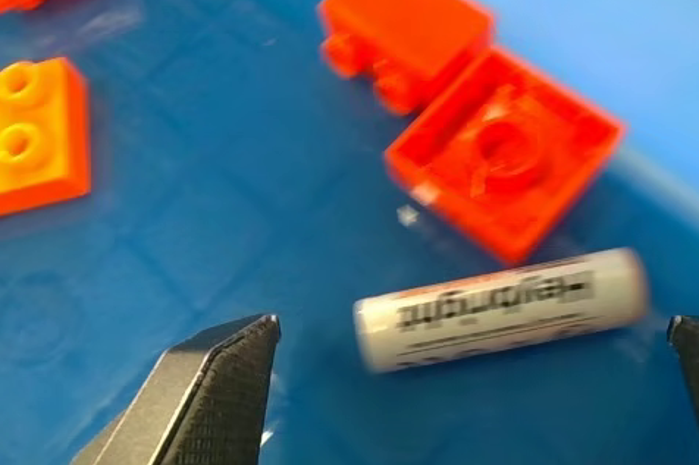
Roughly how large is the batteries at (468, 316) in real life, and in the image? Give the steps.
True size ~ 5.3 cm
Endpoints: (357, 339), (646, 282)
Size in pixels = sqrt((646 - 357)**2 + (339 - 282)**2) = 295 px
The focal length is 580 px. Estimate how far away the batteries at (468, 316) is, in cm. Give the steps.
Depth = focal length * true size / size in pixels = 580 * 5.3 / 295 = 10.4 cm
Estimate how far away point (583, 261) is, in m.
0.104
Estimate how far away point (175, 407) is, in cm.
6.7
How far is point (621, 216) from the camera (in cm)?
11.5
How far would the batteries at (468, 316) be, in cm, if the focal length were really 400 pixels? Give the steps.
Depth = focal length * true size / size in pixels = 400 * 5.3 / 295 = 7.2 cm
